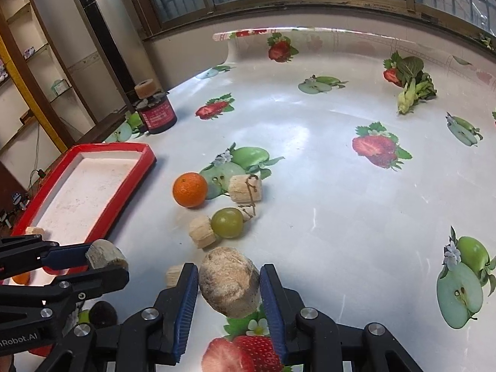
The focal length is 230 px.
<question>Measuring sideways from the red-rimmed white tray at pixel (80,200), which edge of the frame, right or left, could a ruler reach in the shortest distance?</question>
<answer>left</answer>
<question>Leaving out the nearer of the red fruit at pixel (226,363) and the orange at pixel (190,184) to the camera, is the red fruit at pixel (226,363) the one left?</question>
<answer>no</answer>
